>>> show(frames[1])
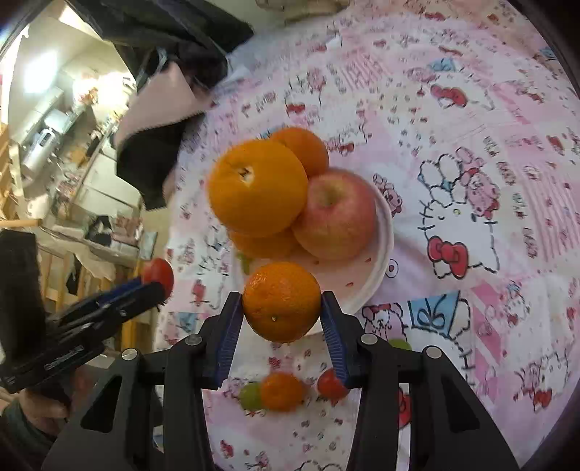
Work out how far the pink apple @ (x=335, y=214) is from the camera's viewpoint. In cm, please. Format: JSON {"answer_cm": 18}
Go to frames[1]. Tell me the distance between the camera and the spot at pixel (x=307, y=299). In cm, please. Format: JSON {"answer_cm": 11}
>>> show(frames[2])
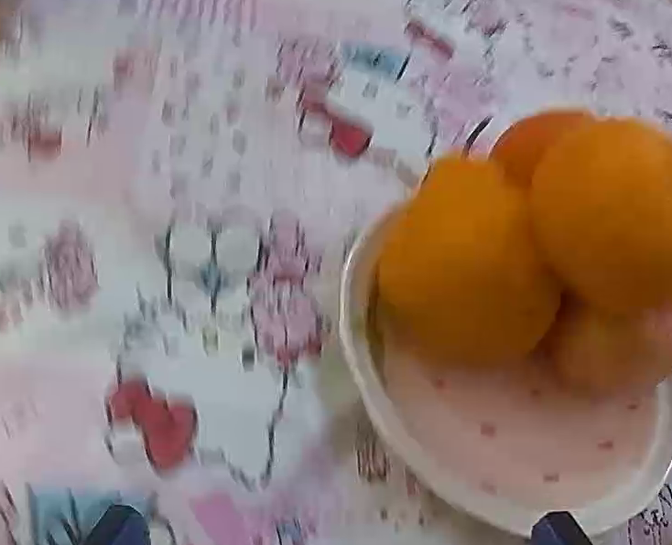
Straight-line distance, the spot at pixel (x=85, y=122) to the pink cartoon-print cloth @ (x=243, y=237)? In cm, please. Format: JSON {"answer_cm": 12}
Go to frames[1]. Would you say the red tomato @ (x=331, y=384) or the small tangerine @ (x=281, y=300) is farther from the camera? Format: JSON {"answer": "red tomato"}
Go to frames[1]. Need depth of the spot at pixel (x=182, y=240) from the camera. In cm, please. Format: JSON {"answer_cm": 41}
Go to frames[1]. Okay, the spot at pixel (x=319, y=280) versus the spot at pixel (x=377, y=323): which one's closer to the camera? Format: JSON {"answer": "spot at pixel (x=377, y=323)"}
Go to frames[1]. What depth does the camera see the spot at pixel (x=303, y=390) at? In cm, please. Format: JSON {"answer_cm": 19}
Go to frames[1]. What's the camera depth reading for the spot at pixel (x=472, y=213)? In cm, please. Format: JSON {"answer_cm": 15}
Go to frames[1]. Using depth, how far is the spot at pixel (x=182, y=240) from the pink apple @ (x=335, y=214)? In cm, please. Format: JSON {"answer_cm": 33}
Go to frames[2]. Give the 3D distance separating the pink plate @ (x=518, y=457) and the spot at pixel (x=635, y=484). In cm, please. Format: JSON {"answer_cm": 6}
